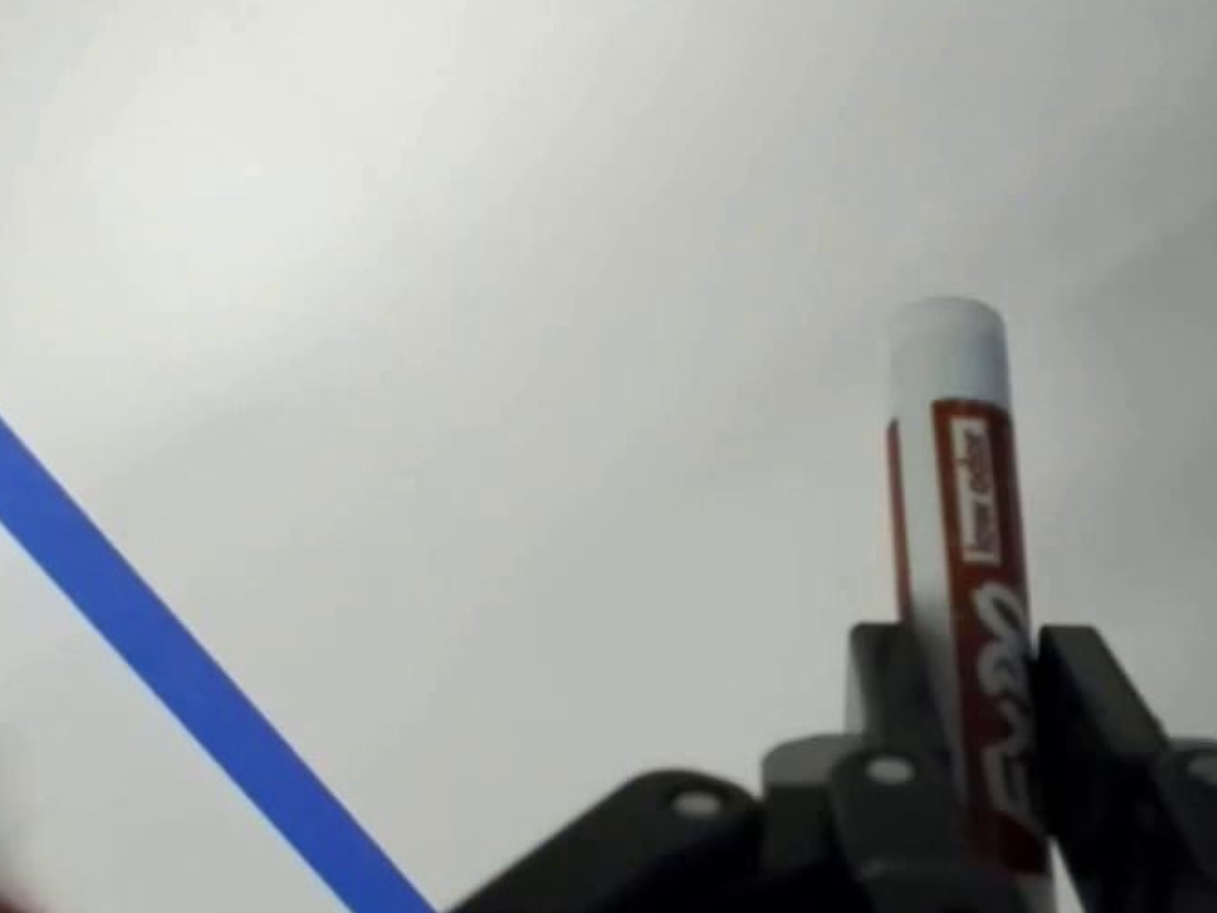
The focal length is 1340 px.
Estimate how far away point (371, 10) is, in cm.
31.0
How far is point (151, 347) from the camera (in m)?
0.351
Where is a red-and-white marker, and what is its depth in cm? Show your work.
Location: (963, 604)
Edge pixels: (914, 631), (1029, 622)
Apparent size = √((1029 - 914)² + (631 - 622)²) = 115 px
Physical size ≈ 1.4 cm
Distance = focal length · physical size / apparent size = 1340 · 1.4 / 115 = 16.3 cm
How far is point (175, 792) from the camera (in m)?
0.407
